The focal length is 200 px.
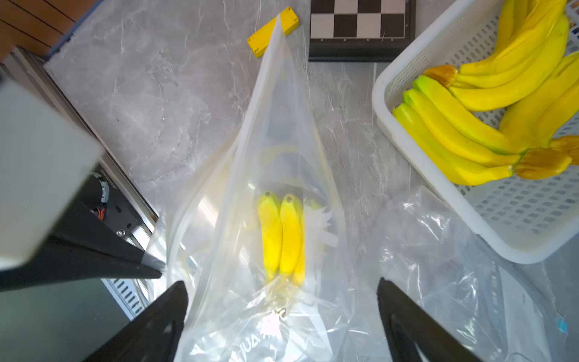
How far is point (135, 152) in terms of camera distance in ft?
1.235

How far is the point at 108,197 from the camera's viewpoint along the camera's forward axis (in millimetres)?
369

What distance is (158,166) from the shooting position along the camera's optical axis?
37.2cm

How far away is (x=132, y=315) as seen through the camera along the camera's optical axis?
0.367 m

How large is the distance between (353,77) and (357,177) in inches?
6.38

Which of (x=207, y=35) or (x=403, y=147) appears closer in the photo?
(x=403, y=147)

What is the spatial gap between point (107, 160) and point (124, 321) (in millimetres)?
276

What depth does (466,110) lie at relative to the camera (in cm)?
29.6

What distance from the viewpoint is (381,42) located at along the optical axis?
313mm

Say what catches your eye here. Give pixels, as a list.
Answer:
- banana (277, 235)

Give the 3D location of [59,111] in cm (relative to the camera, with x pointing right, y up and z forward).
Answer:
(-43.1, 11.7, 39.1)

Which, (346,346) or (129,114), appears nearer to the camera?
(346,346)

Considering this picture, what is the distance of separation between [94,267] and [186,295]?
1.96 inches

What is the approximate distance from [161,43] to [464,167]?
0.540 m

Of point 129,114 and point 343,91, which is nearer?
point 343,91

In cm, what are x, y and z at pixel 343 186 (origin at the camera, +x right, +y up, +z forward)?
(10.3, -1.6, 34.7)

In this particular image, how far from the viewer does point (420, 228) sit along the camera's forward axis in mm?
335

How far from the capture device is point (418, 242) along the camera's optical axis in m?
0.335
